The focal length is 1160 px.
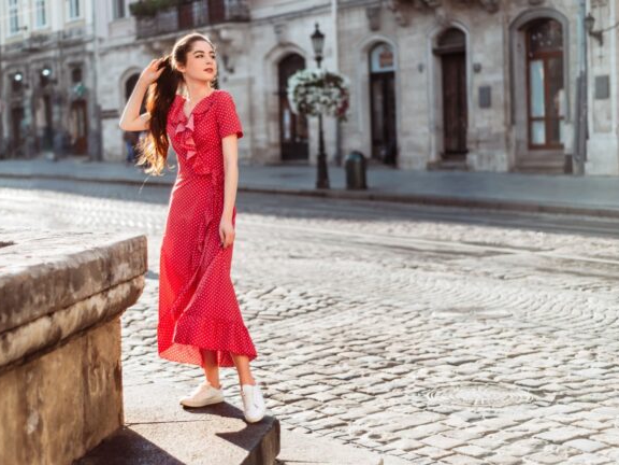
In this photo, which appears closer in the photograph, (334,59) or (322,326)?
(322,326)

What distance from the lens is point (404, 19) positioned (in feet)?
92.4

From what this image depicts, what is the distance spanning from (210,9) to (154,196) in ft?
42.2

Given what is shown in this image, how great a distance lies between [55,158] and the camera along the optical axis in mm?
42622

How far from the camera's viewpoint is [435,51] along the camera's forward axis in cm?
2771

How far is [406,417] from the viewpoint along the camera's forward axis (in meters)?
5.17

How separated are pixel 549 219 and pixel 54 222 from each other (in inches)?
271

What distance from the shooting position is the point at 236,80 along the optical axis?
3427 centimetres

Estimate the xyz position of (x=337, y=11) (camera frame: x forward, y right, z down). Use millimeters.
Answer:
(30216, 741, -5754)

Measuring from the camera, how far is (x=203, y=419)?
13.6 ft

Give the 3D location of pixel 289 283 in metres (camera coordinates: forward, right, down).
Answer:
(9.55, -0.16, 0.42)

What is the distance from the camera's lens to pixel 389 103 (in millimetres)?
29795

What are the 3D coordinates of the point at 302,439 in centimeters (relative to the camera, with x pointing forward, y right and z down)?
(449, -3, 80)

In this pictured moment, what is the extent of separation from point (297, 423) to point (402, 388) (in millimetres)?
806

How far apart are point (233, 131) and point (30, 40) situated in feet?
111

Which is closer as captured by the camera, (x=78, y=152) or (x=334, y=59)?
(x=334, y=59)

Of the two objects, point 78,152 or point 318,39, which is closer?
point 318,39

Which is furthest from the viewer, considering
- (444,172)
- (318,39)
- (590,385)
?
(444,172)

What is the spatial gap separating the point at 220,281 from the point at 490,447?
130 cm

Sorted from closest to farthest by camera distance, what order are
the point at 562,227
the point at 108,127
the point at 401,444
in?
the point at 401,444
the point at 562,227
the point at 108,127

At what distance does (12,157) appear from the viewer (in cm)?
4544

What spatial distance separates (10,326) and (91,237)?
1002 mm

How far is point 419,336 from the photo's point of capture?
23.1ft
